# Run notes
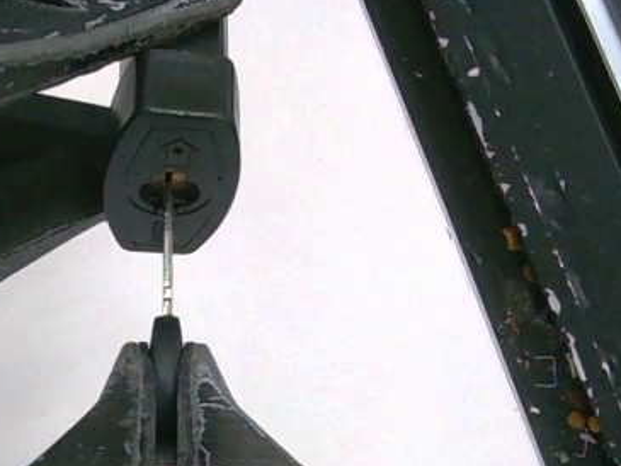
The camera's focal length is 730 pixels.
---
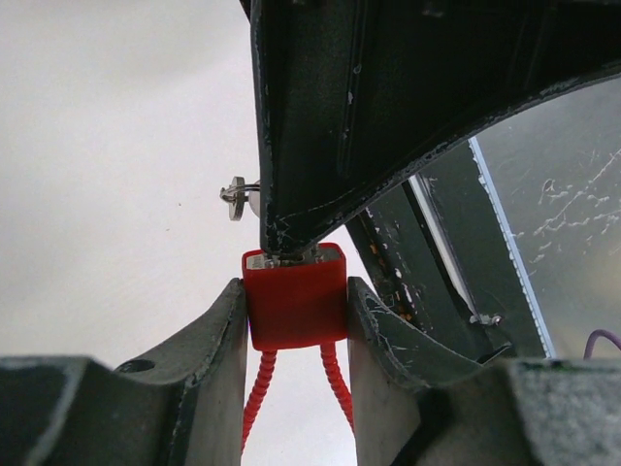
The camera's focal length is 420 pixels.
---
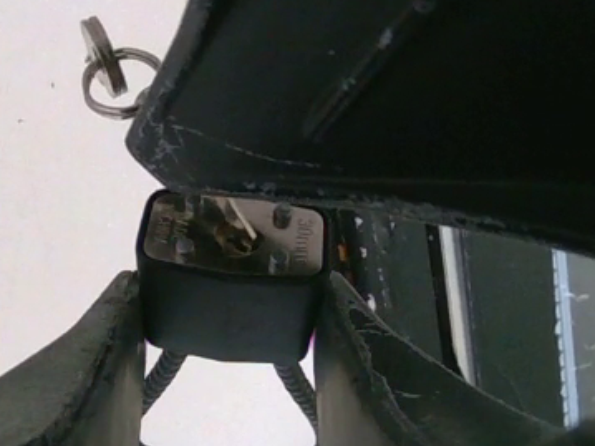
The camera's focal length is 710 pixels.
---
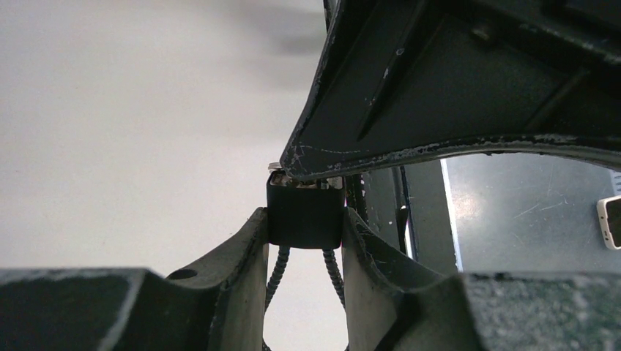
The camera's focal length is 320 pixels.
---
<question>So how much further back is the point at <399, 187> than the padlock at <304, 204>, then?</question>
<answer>approximately 0.266 metres</answer>
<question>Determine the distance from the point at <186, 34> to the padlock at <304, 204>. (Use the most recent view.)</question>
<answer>approximately 0.302 metres</answer>
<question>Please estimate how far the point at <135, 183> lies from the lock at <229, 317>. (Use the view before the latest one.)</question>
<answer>approximately 0.235 metres</answer>
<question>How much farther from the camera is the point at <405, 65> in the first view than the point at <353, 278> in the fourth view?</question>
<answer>0.217 metres</answer>
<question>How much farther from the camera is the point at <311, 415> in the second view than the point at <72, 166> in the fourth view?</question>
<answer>0.102 metres</answer>
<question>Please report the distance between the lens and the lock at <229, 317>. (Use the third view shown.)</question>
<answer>approximately 0.127 metres</answer>
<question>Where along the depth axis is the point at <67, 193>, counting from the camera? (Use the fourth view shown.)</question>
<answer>approximately 0.290 metres</answer>
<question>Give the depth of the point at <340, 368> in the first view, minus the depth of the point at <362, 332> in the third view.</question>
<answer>0.224 metres</answer>
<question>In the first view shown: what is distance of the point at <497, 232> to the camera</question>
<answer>approximately 0.318 metres</answer>
